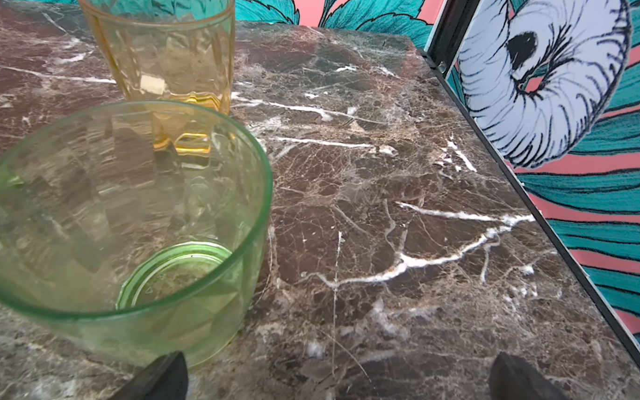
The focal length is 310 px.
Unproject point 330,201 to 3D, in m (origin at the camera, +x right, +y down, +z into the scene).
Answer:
(0.008, 0.001, 0.229)

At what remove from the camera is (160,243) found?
0.631 feet

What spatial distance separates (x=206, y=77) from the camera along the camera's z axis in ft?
0.650

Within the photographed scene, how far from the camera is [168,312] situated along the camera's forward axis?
85 millimetres

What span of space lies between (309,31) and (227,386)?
0.366 metres

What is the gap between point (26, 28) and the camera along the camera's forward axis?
303 millimetres

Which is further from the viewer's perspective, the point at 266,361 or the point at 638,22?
the point at 638,22

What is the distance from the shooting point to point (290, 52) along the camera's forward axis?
0.350 meters

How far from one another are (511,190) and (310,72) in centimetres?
22.3

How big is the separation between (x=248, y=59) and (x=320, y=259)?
0.746ft

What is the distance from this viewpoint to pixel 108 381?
148 mm

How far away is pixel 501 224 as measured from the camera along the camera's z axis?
0.785 feet

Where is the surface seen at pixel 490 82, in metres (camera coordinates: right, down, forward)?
(0.216, -0.139, 0.384)

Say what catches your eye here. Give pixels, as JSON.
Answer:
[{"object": "short green glass", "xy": [119, 237]}]

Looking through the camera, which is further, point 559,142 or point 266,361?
point 559,142

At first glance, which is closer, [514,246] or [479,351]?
[479,351]

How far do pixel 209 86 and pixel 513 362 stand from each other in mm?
204

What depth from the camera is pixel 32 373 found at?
0.147 m
